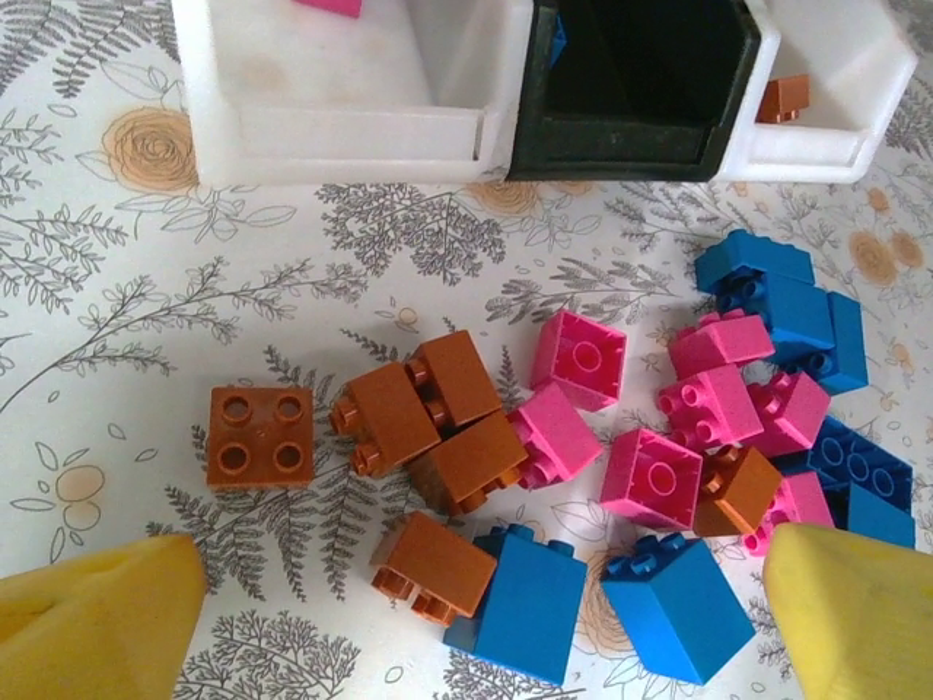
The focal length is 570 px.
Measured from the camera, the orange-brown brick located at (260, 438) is one hundred seventy-nine millimetres away.
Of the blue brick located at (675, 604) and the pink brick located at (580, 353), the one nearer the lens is the blue brick.
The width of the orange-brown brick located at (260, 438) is thirty-one millimetres.
